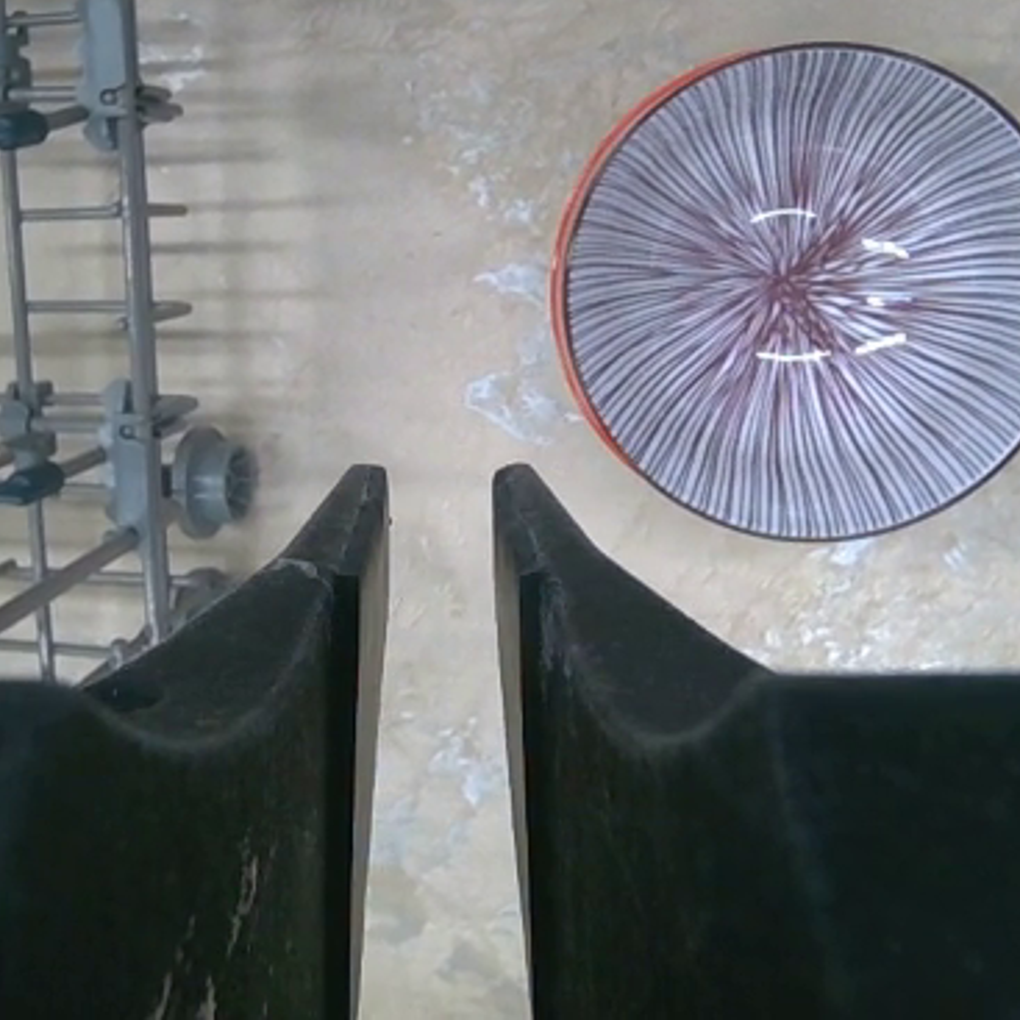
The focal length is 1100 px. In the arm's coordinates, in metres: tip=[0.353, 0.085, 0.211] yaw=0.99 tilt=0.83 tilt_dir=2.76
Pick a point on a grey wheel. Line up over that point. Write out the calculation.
Grey wheel: at (212, 479)
Where the gripper would land: (575, 362)
Offset right in the picture: about -0.110 m
Offset up in the picture: about -0.035 m
Picture right, in the arm's axes = (cos(yaw), sin(yaw)) = (cos(0.99), sin(0.99)) = (0.549, 0.836)
Picture up, in the arm's axes = (-sin(yaw), cos(yaw)) = (-0.836, 0.549)
Move = offset right * picture right + offset up * picture up = -0.110 * (0.549, 0.836) + (-0.035) * (-0.836, 0.549) = (-0.031, -0.111) m
Target = tip + move = (0.353, 0.085) + (-0.031, -0.111) = (0.322, -0.026) m
Distance to move = sqrt((-0.031)^2 + (-0.111)^2) = 0.115 m
Lined up before the move (within 0.02 m)? 0.115 >= 0.02, so no
